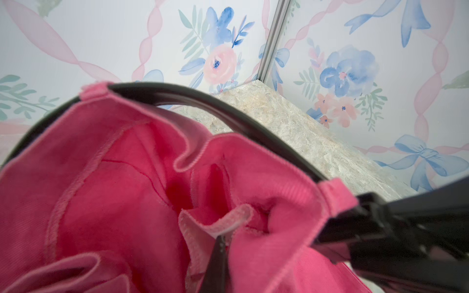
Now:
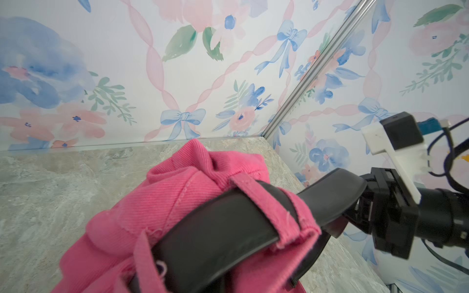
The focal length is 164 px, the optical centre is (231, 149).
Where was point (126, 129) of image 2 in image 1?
hidden
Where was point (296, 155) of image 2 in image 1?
[304, 88]
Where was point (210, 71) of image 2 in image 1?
[130, 8]
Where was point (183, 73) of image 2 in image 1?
[90, 26]
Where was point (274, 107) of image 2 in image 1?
[260, 33]
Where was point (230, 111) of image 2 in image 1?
[197, 60]
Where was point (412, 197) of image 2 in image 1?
moved
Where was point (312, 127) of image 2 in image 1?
[316, 40]
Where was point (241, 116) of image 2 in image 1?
[217, 63]
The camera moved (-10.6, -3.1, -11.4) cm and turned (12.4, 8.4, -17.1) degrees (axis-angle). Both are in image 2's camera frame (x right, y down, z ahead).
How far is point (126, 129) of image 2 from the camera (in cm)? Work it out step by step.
Match in image 1: hidden, so can't triangulate
Depth ≈ 41.6 cm
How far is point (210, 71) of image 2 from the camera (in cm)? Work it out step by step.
Match in image 1: (130, 8)
Lens distortion: small, but non-square pixels can throw off triangulation
Depth ≈ 44.7 cm
